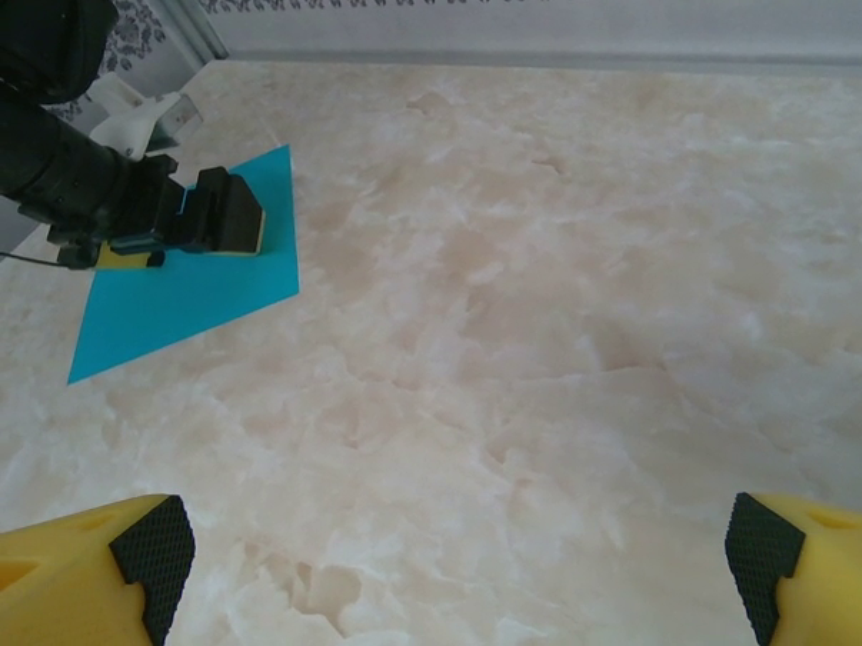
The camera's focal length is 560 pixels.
Where does the teal paper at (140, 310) sit, left or right, with respect to the gripper?
The lateral correction needed for the teal paper is to the left.

